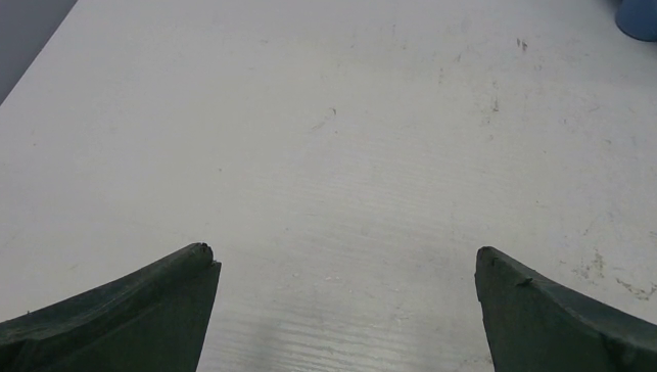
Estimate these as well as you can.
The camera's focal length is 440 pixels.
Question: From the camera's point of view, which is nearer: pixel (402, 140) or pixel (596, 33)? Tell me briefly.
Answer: The nearer one is pixel (402, 140).

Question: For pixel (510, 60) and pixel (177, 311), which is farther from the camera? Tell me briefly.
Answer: It would be pixel (510, 60).

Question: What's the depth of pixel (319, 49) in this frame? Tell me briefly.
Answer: 29.2 centimeters.

